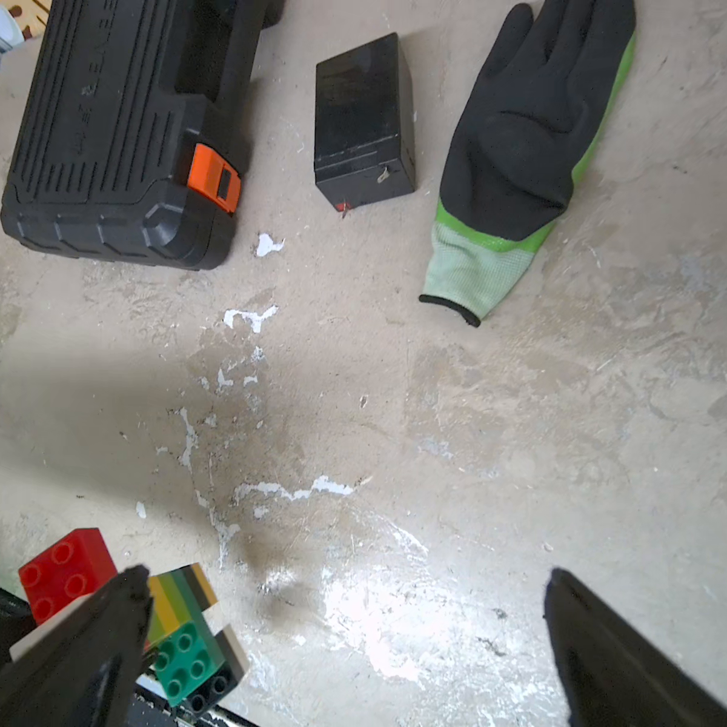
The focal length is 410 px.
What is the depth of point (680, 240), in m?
0.26
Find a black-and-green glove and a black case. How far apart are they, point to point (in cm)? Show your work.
Black-and-green glove: pixel (557, 64), depth ~ 27.9 cm
Black case: pixel (145, 66), depth ~ 37.2 cm
Offset across the image ~ 33.1 cm
Depth offset = 37.2 - 27.9 = 9.3 cm
Straight-line distance = sqrt(offset across the image**2 + depth offset**2) = sqrt(33.1**2 + 9.3**2) = 34.4 cm
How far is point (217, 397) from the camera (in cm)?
38.8
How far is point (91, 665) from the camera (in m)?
0.08
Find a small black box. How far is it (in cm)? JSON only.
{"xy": [363, 142], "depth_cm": 30.2}
